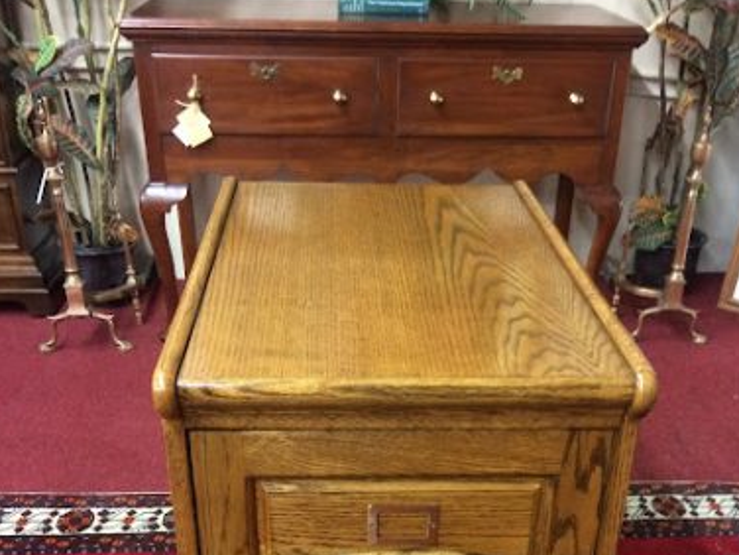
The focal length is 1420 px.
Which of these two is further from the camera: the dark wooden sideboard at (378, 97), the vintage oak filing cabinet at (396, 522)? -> The dark wooden sideboard
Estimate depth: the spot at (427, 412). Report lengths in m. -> 1.60m
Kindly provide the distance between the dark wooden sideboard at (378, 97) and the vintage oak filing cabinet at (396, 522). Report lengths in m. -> 1.59m
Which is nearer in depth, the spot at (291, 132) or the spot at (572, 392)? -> The spot at (572, 392)
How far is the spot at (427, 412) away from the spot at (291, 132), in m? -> 1.58m
